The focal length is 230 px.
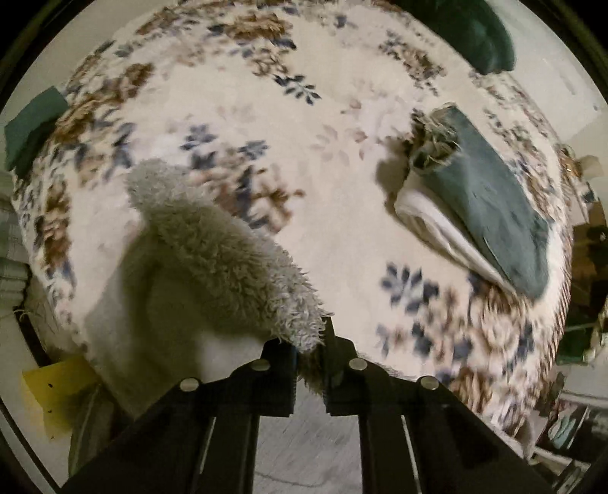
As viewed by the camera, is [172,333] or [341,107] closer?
[172,333]

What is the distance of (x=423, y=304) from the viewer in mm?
317

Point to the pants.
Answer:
(227, 262)

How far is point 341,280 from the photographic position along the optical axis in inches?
11.99

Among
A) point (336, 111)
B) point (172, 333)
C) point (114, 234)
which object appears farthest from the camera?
point (336, 111)

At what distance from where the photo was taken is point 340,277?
0.305 metres

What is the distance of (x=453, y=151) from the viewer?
0.904 feet

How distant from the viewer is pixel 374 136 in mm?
342

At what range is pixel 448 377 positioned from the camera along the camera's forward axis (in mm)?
308

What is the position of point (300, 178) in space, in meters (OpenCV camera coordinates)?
(-0.007, -0.111, 0.314)

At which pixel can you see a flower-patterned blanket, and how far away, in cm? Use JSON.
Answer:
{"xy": [342, 236], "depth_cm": 31.2}

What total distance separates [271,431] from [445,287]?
0.352 m

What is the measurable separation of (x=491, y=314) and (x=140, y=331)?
0.551 m

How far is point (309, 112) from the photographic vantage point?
331 mm

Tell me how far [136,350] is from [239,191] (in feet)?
0.786

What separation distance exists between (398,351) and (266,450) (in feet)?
0.857

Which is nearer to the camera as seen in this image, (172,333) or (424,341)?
(172,333)

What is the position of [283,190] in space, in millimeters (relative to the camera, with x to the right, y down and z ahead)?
(-30, -92, 307)

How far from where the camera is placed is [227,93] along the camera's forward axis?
31.4 centimetres
